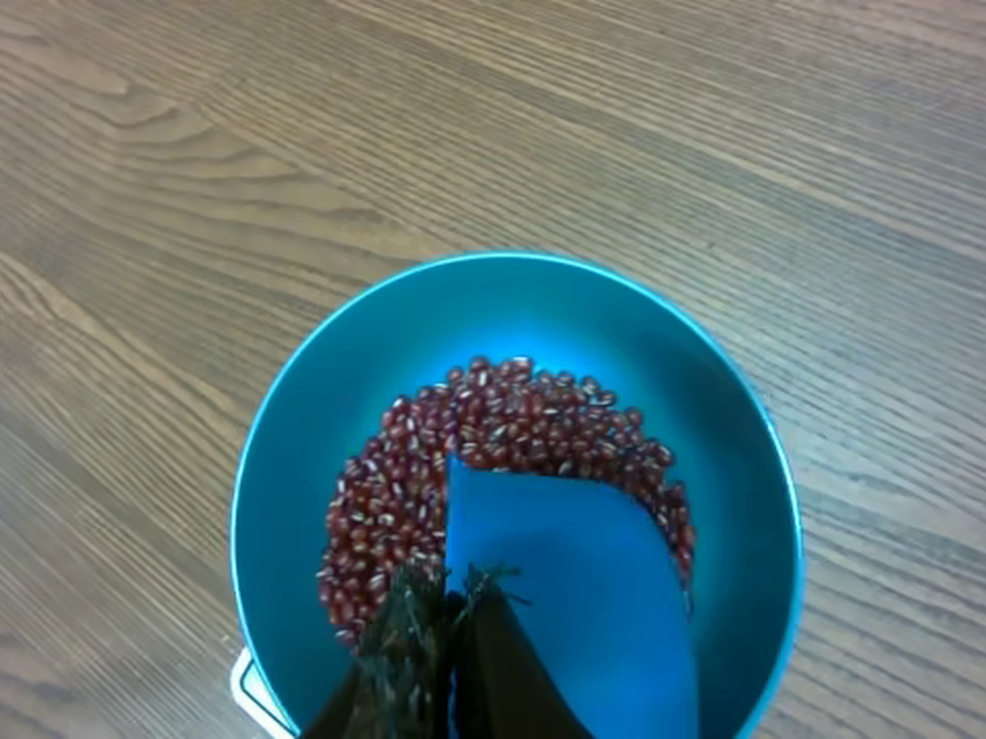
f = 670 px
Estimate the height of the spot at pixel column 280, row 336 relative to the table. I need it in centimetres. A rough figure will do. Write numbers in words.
zero centimetres

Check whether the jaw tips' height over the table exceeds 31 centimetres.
no

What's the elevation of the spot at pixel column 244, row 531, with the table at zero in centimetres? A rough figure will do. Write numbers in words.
ten centimetres

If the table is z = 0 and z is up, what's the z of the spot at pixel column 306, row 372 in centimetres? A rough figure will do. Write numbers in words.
nine centimetres

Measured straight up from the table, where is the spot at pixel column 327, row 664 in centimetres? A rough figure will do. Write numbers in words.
eight centimetres

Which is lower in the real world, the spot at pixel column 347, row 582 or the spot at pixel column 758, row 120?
the spot at pixel column 758, row 120

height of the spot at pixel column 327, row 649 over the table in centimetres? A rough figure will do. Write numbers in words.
eight centimetres

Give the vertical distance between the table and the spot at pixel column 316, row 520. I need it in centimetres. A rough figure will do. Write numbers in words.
seven centimetres

